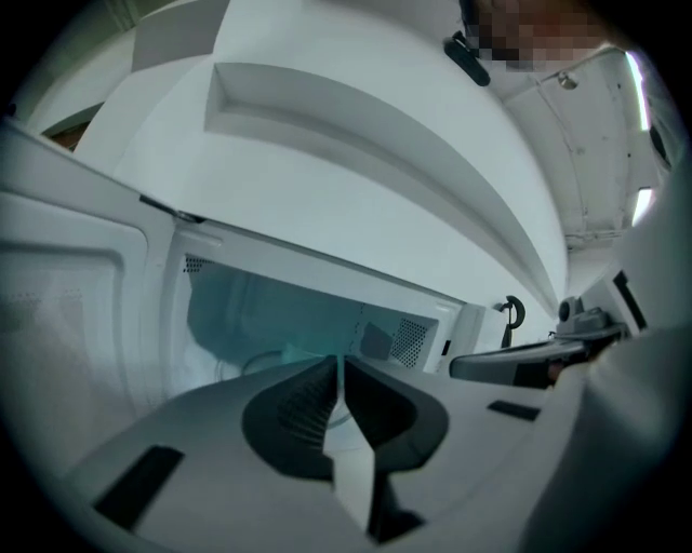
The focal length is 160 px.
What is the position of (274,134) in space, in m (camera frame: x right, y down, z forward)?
(-0.212, -0.421, 0.368)

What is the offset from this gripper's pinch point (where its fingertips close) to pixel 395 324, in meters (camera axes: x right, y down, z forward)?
(0.077, 0.030, 0.159)

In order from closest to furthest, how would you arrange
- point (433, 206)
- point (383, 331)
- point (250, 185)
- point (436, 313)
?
1. point (436, 313)
2. point (383, 331)
3. point (250, 185)
4. point (433, 206)

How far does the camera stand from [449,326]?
0.193 meters

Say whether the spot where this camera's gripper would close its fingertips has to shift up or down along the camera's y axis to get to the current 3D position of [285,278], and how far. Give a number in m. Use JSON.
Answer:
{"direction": "up", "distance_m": 0.052}

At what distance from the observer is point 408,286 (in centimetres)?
16.8

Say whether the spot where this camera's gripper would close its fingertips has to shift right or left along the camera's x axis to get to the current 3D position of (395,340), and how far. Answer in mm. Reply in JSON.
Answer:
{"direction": "right", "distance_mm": 74}

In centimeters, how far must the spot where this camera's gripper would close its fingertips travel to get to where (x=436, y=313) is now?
12.8

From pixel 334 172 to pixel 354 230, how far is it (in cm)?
18.5

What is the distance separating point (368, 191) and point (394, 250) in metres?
0.198

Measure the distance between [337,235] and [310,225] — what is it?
79 mm

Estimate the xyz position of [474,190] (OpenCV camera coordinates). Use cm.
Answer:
(50.7, -34.1, 50.3)

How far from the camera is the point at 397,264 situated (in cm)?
50.1

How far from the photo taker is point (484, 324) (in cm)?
17.1

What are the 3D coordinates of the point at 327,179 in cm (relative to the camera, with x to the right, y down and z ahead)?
(-5.4, -27.6, 42.3)

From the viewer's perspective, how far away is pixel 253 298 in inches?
14.05

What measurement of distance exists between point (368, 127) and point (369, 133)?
0.075 ft

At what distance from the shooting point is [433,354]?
0.187 meters

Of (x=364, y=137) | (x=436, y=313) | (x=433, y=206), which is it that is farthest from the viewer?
(x=433, y=206)

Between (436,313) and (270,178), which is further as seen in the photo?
(270,178)

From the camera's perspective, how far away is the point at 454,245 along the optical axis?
23.00 inches

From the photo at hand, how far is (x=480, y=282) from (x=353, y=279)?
2.685ft

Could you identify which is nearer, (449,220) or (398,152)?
(398,152)

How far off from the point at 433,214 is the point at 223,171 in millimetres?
691

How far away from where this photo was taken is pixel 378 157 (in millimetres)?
468

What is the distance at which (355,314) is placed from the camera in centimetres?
42.3

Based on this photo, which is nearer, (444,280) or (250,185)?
(250,185)
